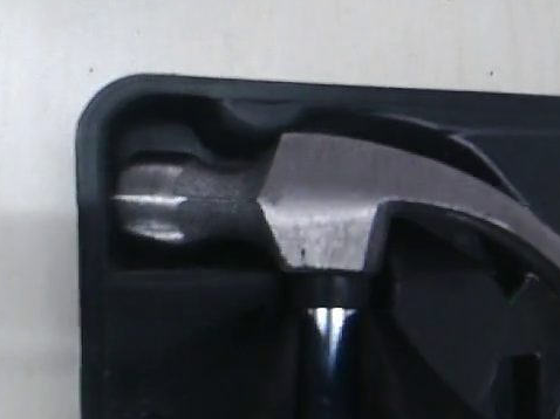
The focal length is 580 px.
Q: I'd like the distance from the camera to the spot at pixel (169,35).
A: Roughly 0.146 meters
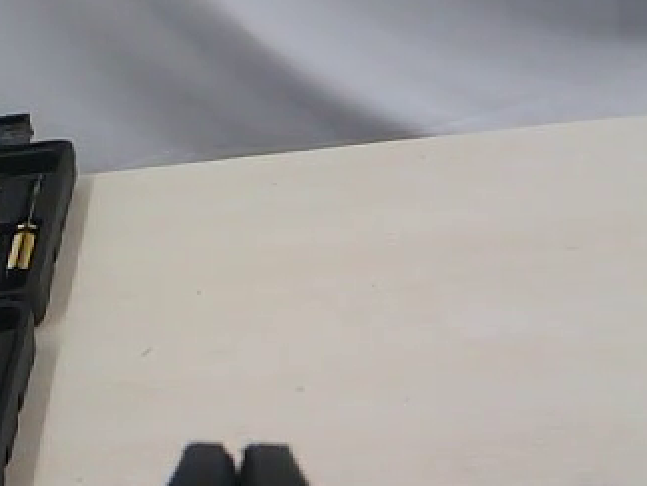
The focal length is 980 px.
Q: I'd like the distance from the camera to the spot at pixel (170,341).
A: Roughly 0.502 meters
